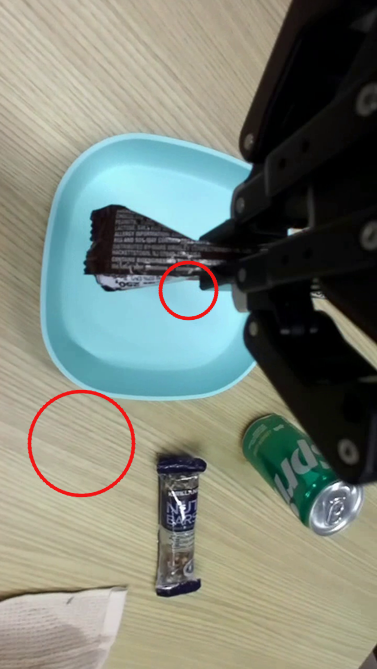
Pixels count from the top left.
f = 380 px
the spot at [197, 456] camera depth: 14.4 inches
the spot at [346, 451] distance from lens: 3.4 inches
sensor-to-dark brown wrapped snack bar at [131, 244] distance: 5.9 inches
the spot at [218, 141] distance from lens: 11.5 inches
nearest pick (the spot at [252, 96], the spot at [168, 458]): the spot at [252, 96]
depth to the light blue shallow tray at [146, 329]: 12.3 inches
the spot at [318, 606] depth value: 20.0 inches
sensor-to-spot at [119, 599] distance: 14.8 inches
